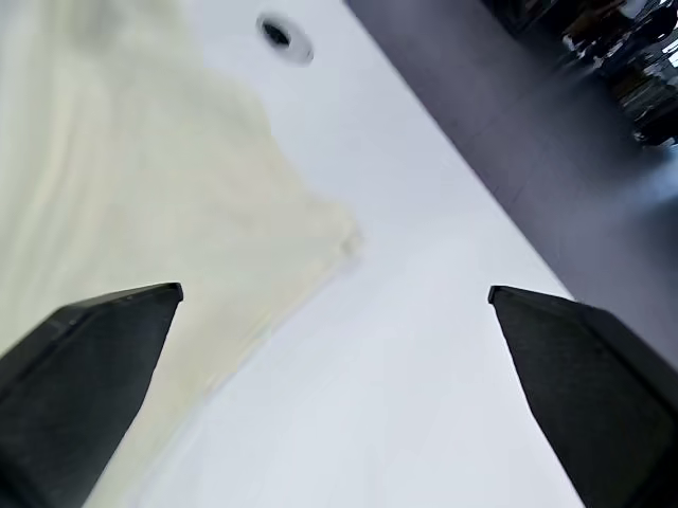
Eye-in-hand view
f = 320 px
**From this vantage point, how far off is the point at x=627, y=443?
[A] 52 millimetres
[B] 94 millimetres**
[A] 52 millimetres

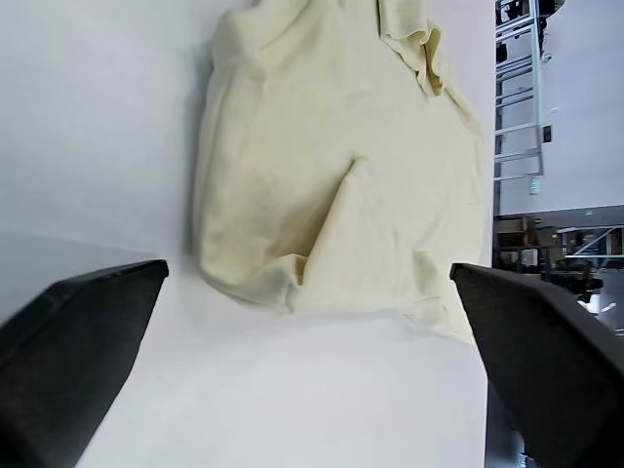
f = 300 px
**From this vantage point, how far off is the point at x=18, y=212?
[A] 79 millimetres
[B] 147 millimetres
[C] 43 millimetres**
[A] 79 millimetres

